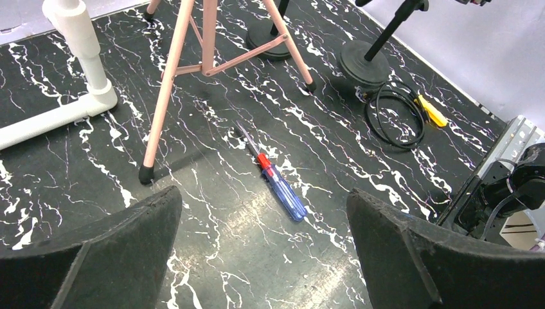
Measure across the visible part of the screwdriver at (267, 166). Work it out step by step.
Actual size ≈ 20.0 cm
Edges: (236, 121), (302, 218)
Size in pixels = √((302 - 236)² + (218 - 121)²) = 117 px
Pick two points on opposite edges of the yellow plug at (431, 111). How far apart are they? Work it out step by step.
Actual size ≈ 7.9 cm
Edges: (418, 98), (445, 125)
Size in pixels = √((445 - 418)² + (125 - 98)²) = 38 px
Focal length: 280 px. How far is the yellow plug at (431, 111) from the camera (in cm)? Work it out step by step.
Distance from the camera = focal length · actual size / size in pixels = 280 · 7.9 / 38 = 58.2 cm
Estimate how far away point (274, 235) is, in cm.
41.1
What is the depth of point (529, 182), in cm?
42.2
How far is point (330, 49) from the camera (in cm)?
63.8
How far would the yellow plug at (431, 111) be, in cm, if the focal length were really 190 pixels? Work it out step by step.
Distance from the camera = focal length · actual size / size in pixels = 190 · 7.9 / 38 = 39.5 cm
